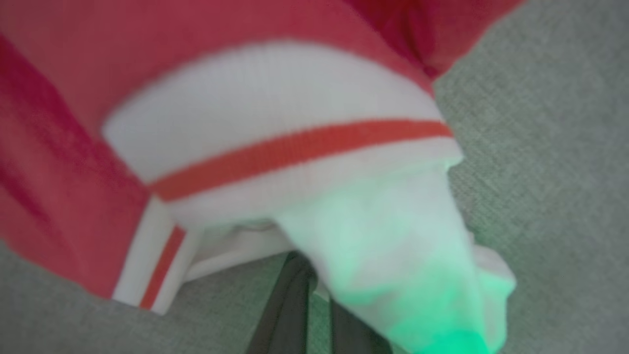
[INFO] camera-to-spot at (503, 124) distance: 7.5 centimeters
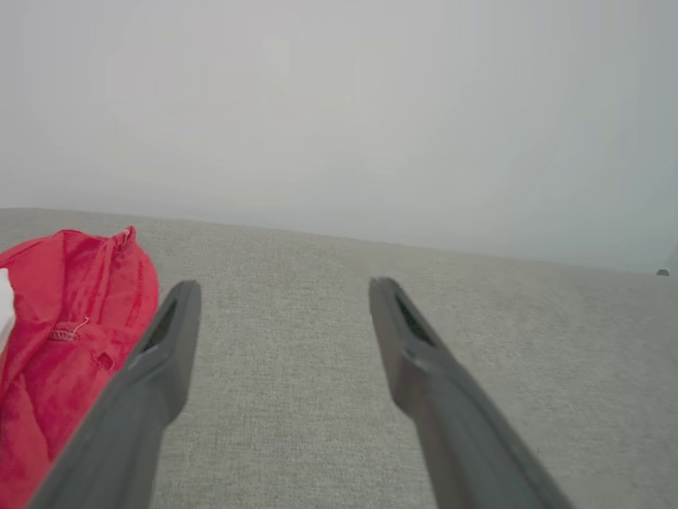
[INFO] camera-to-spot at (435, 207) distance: 63.9 centimeters
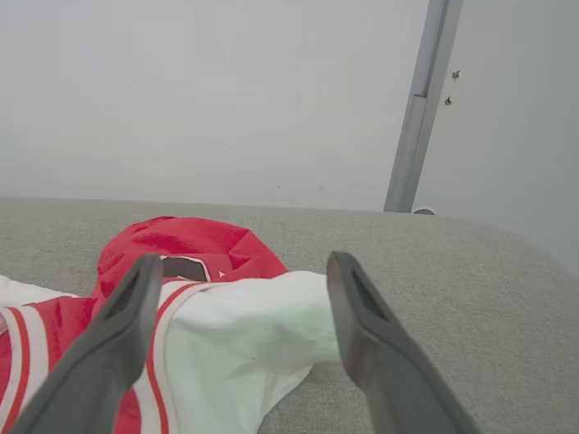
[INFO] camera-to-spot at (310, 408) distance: 23.5 centimeters
